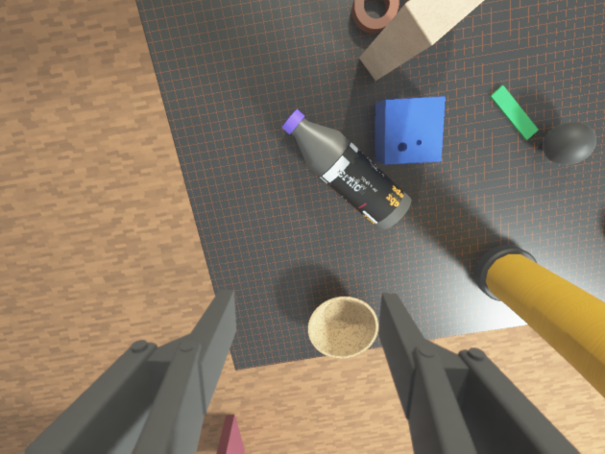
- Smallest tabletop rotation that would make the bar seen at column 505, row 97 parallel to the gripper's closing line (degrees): 43°
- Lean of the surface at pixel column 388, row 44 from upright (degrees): 0°
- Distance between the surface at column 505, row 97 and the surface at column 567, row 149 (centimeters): 10 cm
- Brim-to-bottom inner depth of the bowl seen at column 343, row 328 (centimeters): 4 cm
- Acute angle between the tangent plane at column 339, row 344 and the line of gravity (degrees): 31°
